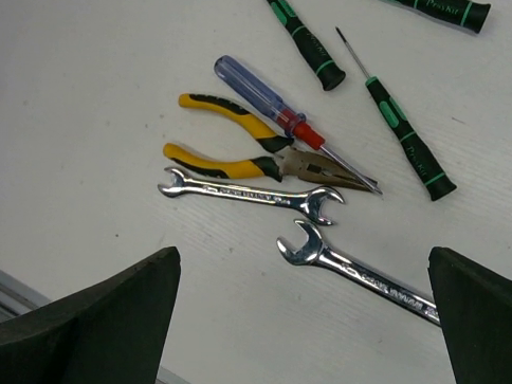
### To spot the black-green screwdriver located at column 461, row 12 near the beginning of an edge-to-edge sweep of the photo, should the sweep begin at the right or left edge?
right

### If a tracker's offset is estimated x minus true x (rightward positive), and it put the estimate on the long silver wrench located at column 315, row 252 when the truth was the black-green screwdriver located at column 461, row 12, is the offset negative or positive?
negative

